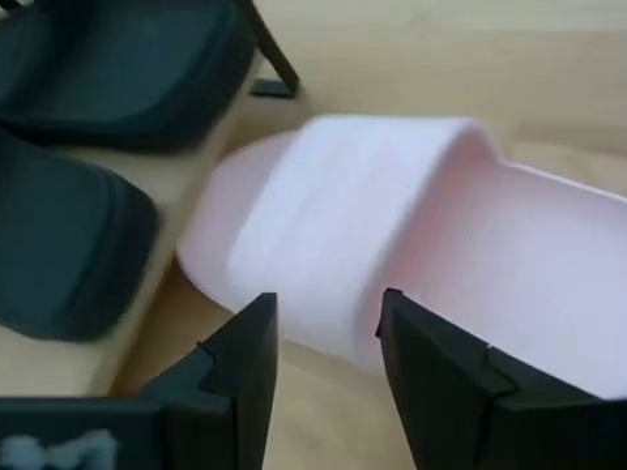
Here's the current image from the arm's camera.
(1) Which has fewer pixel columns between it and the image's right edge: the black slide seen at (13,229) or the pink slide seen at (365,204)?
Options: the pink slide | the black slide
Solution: the pink slide
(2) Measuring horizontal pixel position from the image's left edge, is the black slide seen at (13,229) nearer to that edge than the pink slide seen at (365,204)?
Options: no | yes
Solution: yes
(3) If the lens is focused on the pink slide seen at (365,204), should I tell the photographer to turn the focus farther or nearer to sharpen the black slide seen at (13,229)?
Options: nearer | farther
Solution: farther
